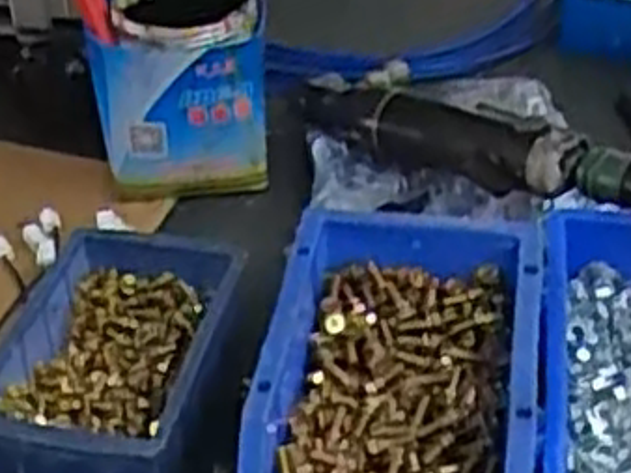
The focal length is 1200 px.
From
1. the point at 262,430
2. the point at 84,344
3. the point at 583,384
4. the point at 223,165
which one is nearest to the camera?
the point at 262,430

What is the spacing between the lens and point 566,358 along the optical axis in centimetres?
53.0

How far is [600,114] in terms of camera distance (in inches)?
30.80

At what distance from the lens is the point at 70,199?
712 mm

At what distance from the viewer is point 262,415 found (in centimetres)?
47.4

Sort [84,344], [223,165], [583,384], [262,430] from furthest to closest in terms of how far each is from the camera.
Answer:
[223,165], [84,344], [583,384], [262,430]

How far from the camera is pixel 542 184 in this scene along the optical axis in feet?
2.006

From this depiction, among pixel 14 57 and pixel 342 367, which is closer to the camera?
pixel 342 367

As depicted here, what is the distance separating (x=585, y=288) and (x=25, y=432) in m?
0.272

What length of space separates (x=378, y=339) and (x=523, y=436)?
0.112m

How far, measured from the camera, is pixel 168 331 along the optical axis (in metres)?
0.589

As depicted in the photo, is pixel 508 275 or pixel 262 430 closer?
pixel 262 430

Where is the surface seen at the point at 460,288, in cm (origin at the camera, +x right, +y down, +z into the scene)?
(6.7, 2.4, 55.7)

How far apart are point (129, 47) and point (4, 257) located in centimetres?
13.6

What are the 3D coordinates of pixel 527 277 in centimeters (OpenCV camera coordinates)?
(9.3, 1.8, 52.7)

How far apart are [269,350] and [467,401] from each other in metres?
0.090

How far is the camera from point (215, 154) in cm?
70.1

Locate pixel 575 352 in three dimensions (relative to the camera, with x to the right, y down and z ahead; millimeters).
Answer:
(117, 52, 542)

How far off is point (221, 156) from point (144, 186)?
48 mm

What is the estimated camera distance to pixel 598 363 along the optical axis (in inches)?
21.71

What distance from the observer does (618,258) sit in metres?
0.591

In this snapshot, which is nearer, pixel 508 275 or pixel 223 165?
pixel 508 275

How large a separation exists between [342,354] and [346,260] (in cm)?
5.1
